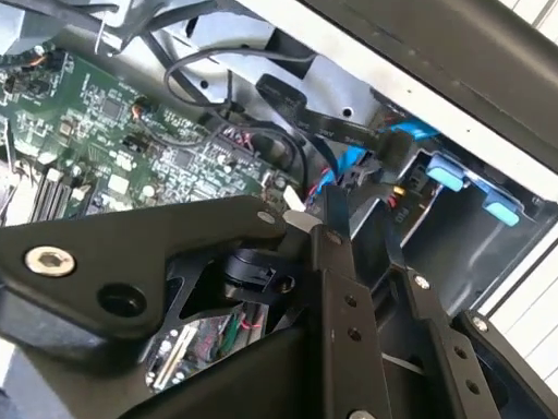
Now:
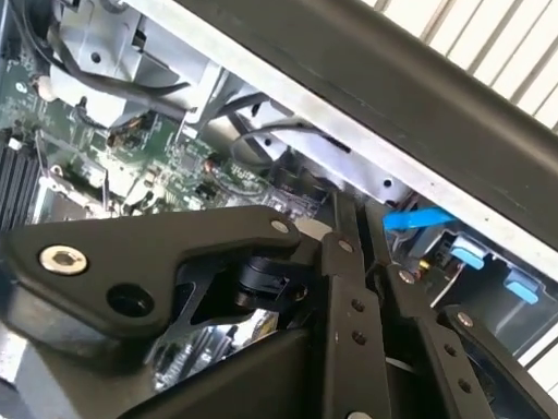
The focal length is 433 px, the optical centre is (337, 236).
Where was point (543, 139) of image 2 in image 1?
[524, 35]
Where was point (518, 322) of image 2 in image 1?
[493, 251]
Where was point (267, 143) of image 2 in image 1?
[203, 85]
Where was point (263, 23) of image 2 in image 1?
out of view
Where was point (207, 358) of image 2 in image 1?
hidden
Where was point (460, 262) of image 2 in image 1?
[436, 186]
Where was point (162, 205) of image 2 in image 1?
[84, 163]
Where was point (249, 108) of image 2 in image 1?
[183, 24]
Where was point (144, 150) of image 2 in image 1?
[54, 96]
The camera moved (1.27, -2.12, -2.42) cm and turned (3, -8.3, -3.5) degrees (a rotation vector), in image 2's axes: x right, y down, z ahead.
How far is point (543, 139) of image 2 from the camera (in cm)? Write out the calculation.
In image 1: (524, 35)
Lens distortion: small
With the camera's turn undone = (524, 35) rotated by (-3, 8.3, 3.5) degrees = (611, 62)
Parallax in y = 62 - 139 = -77 px
Pixels from centre = 62 - 236 = -174 px
Depth = (focal length · move down - pixels from centre · move ahead) / parallax = (433 · (-2.12) - (-174) · (-2.42)) / (-77) = (-917.96 - 421.08) / (-77) = -1339.04 / (-77) = 17.4 cm
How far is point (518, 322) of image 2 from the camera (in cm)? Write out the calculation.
In image 1: (493, 251)
Lens distortion: small
With the camera's turn undone = (493, 251) rotated by (-3, 8.3, 3.5) degrees = (567, 288)
Parallax in x = 567 - 518 = 49 px
Pixels from centre = 567 - 337 = 230 px
Depth = (focal length · move right - pixels from centre · move ahead) / parallax = (433 · 1.27 - 230 · (-2.42)) / 49 = (549.91 - (-556.6)) / 49 = 1106.51 / 49 = 22.6 cm
